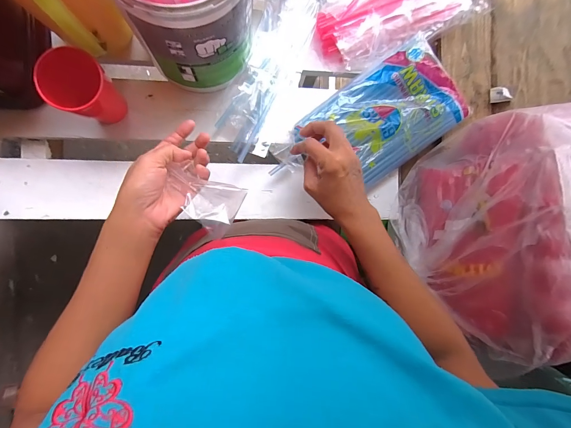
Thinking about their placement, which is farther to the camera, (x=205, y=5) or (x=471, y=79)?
(x=471, y=79)

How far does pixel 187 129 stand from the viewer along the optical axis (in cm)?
37.9

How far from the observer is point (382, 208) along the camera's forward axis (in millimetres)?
524

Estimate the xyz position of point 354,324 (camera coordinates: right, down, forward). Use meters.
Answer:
(0.045, 0.073, 0.195)

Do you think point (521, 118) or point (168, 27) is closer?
point (168, 27)

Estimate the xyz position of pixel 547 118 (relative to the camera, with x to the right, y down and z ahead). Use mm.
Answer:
(373, -136, 424)

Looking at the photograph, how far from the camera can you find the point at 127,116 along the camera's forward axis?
0.469 m

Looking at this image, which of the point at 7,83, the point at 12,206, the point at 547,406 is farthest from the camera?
the point at 12,206

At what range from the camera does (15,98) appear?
43.4cm

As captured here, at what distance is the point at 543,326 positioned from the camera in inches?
14.17

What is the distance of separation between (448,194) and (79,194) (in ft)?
1.915

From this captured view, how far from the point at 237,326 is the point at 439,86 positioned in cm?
50.9

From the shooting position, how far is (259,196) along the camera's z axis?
0.499 m

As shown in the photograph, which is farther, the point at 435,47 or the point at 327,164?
the point at 435,47

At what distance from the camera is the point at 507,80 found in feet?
1.833

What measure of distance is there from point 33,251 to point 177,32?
1.146 metres

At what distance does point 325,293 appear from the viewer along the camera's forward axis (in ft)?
0.715

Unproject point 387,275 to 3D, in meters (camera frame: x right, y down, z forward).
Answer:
(0.126, 0.076, 0.367)

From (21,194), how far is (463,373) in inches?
25.41

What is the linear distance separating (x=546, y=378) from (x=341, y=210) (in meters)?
0.380

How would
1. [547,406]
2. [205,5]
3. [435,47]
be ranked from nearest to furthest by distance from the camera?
[547,406]
[205,5]
[435,47]

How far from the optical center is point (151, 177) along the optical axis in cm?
31.3

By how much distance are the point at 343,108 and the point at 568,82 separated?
1.540 ft
